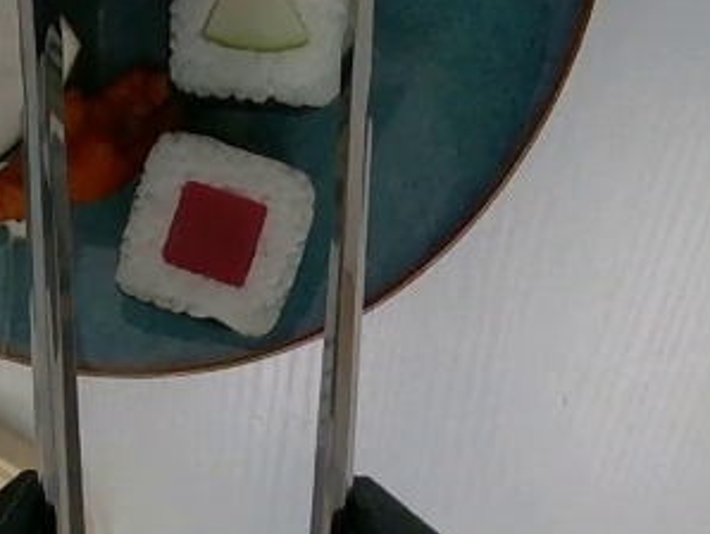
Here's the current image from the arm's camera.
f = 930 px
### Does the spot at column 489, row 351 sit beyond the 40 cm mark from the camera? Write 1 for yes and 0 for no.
0

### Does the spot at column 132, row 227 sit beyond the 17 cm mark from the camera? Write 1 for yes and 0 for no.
1

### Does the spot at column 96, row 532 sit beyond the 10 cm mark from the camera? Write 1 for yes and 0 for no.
1

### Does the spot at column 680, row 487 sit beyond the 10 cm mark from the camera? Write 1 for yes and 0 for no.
1

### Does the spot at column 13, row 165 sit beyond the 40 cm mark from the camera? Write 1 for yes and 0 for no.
0

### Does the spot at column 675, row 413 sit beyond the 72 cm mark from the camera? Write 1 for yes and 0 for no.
0

